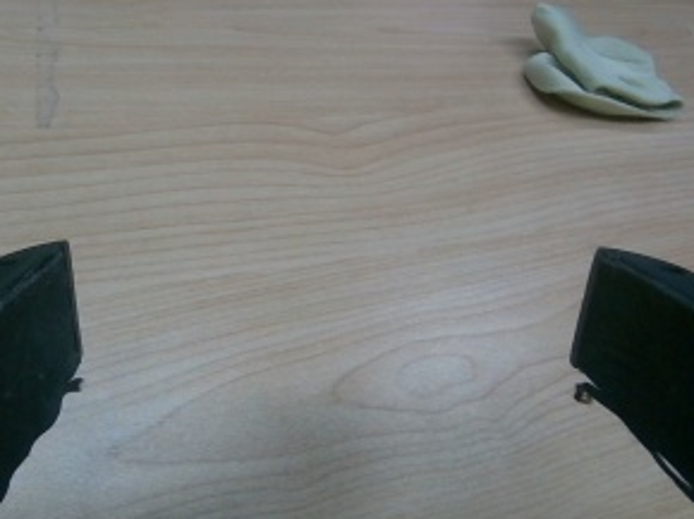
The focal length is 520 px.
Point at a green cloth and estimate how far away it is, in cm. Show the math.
Pixel: (597, 72)
Endpoints: (541, 44), (675, 113)
Size in the image = √((675 - 541)² + (113 - 44)²) = 151 px
True size ≈ 8.0 cm
Depth = focal length · true size / size in the image = 520 · 8.0 / 151 = 27.5 cm
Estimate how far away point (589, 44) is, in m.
0.304
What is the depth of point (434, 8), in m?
0.360
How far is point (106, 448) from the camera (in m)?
0.123
